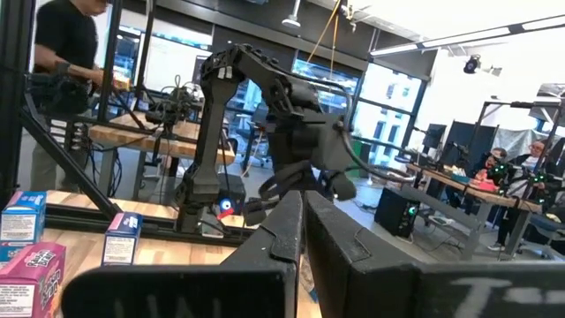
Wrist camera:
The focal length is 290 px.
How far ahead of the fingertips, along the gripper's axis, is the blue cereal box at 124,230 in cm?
27
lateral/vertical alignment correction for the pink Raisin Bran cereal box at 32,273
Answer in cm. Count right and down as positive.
[-28, 17]
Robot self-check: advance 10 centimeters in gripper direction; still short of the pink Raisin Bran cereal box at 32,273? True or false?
true
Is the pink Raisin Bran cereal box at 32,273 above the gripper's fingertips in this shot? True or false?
false
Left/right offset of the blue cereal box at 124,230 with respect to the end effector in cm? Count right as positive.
-25
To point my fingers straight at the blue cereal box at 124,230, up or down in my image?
down
